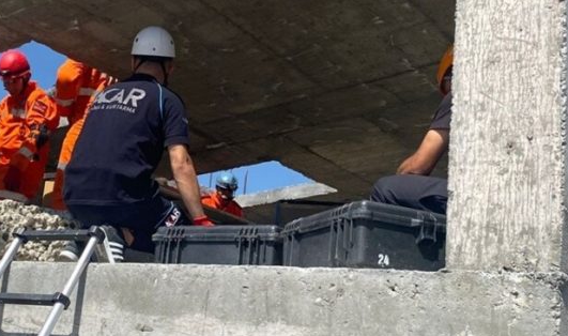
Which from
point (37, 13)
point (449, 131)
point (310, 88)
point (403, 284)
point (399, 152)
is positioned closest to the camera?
point (403, 284)

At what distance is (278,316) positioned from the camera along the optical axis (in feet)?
9.70

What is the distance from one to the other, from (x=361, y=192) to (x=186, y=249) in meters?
5.74

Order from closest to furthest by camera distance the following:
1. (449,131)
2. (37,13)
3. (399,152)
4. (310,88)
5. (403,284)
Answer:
(403,284) → (449,131) → (37,13) → (310,88) → (399,152)

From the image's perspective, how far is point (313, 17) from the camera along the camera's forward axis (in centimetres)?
523

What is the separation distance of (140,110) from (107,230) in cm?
80

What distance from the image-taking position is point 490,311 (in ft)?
8.68

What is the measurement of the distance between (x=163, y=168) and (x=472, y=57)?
18.0ft

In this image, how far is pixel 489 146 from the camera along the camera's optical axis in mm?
2862

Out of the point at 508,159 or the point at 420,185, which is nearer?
the point at 508,159

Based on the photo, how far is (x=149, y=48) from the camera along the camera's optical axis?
4675 millimetres

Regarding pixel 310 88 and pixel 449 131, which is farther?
pixel 310 88

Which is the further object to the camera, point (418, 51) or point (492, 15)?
point (418, 51)

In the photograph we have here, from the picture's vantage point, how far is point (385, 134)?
7.20m

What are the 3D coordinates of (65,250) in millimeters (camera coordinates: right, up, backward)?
(-1031, -394, -3873)

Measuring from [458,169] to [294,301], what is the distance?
2.31ft

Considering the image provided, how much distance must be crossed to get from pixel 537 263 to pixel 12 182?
459 cm

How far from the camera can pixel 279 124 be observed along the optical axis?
22.9 ft

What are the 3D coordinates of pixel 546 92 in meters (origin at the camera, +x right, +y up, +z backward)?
(0.82, 0.24, -2.82)

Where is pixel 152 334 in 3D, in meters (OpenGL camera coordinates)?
(-0.51, -0.64, -3.19)

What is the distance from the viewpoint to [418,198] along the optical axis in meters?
3.37

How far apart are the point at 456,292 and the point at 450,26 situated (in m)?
2.96

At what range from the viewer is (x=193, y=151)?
7.56 metres
